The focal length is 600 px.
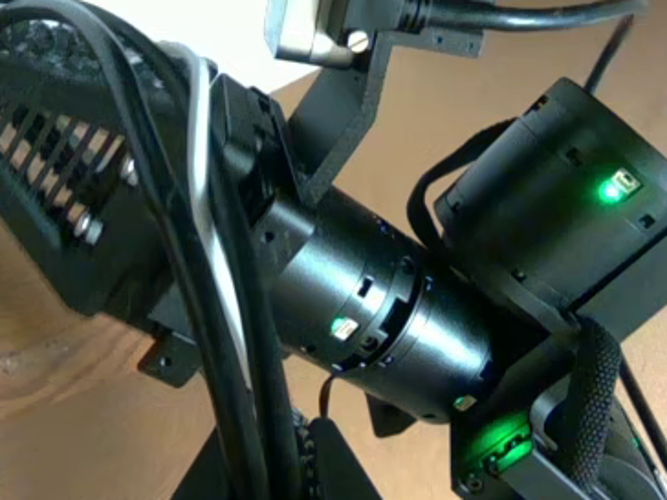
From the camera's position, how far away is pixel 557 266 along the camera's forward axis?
0.622 ft

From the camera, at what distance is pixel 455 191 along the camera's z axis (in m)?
0.21

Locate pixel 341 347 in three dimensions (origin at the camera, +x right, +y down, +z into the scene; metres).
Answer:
(0.002, 0.031, 0.191)

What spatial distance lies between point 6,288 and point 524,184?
0.47 metres

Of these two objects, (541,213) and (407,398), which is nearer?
(541,213)

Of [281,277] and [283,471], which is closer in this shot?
[283,471]

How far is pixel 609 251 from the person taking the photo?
7.37 inches

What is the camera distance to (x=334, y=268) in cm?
18.0

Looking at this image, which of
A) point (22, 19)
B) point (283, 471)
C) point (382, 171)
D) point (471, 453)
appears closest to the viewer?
point (283, 471)

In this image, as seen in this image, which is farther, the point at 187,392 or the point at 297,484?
the point at 187,392

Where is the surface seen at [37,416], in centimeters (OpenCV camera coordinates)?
(-25.6, 14.4, 49.3)

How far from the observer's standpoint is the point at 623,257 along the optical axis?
18.9 centimetres

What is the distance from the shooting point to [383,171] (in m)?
0.93

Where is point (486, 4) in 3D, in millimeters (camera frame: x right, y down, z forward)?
(42, -68, 167)

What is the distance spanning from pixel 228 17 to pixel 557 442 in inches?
24.56

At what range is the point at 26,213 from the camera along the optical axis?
147 millimetres

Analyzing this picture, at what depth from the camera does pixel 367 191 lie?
3.084ft

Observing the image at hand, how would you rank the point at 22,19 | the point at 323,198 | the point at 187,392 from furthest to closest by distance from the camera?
the point at 187,392
the point at 323,198
the point at 22,19

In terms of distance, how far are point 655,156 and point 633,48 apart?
0.75m

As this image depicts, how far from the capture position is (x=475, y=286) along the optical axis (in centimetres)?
21.0

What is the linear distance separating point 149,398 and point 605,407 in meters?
0.54

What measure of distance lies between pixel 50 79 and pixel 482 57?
2.716 ft

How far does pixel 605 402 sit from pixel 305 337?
3.79 inches
